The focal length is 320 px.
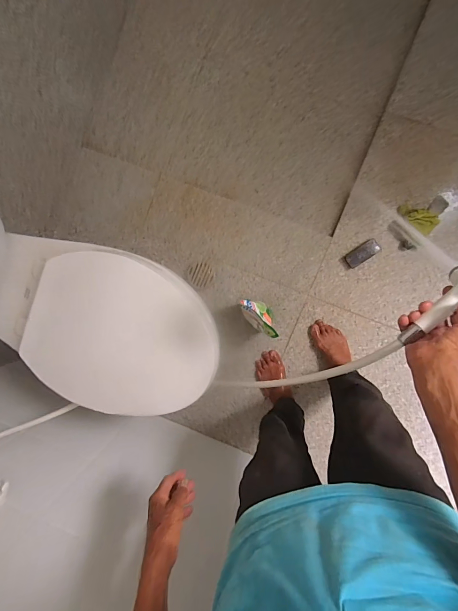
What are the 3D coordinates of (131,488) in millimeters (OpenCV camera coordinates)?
(-255, 478, 845)

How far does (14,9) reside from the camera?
743 millimetres

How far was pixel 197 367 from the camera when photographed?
2.360 feet

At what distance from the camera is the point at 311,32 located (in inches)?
39.94

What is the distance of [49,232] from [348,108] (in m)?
1.049

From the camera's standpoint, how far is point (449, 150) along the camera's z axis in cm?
98.6

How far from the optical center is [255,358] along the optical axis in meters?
1.098

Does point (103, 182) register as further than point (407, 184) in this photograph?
Yes

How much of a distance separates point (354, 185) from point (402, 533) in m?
0.930

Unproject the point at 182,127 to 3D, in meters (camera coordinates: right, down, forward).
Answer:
(-0.156, -0.603, 1.097)

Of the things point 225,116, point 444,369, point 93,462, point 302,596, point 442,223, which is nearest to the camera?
point 302,596

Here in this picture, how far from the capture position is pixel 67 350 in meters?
0.737

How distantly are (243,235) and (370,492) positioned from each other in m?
0.818

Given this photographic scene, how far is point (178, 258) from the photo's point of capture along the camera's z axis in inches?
43.63

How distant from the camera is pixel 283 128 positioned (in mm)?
1072

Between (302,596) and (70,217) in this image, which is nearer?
(302,596)

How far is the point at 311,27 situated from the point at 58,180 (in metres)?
0.934

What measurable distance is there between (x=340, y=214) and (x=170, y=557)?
0.972 meters

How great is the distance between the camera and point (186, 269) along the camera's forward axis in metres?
1.102

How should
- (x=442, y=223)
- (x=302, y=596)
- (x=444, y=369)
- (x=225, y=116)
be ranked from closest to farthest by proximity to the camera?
(x=302, y=596), (x=444, y=369), (x=442, y=223), (x=225, y=116)

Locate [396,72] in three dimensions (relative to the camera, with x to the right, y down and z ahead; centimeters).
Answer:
(51.4, -71.4, 99.6)

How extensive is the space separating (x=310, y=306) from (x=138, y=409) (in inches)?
24.50
